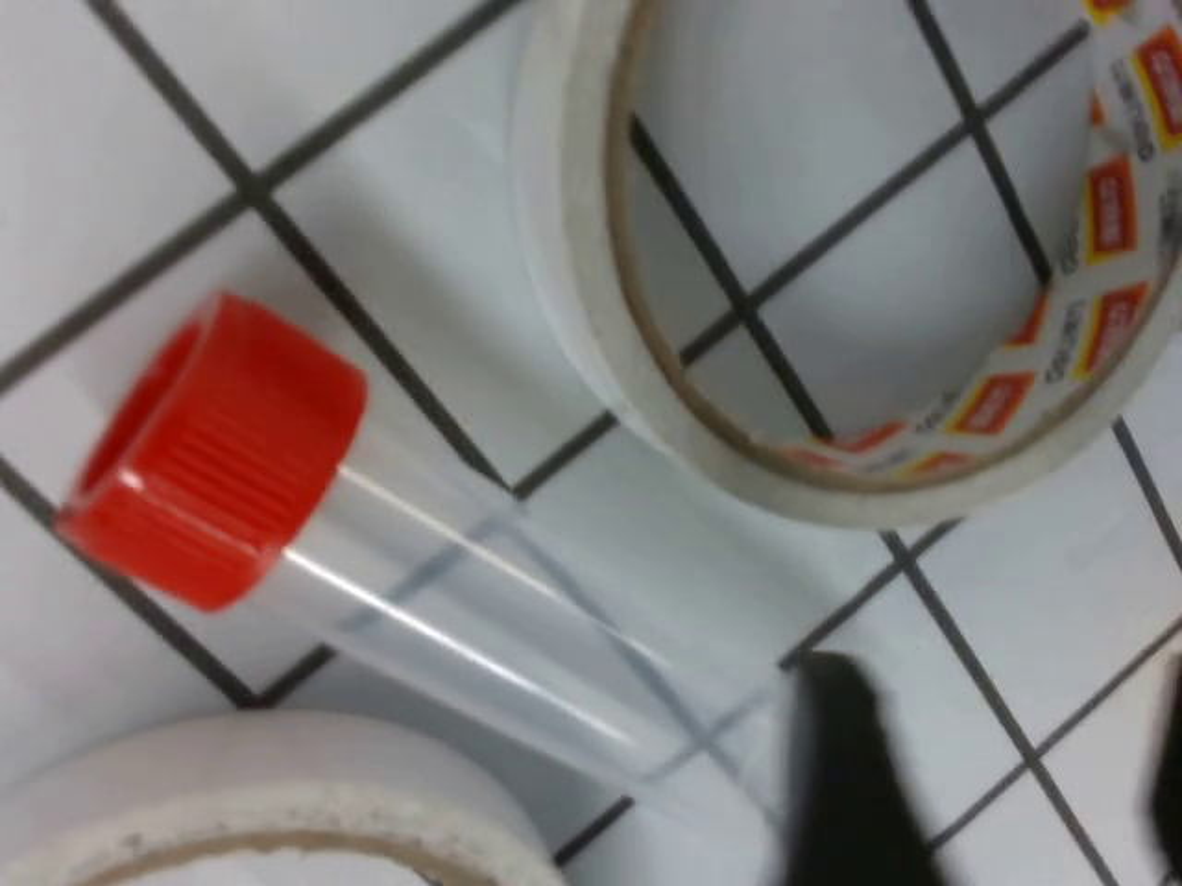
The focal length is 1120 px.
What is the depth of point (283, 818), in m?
0.119
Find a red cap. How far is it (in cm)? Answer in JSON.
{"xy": [218, 453], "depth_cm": 9.7}
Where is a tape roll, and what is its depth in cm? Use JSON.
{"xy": [1057, 383], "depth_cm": 15.2}
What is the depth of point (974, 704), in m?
0.177
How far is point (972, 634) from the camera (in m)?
0.173
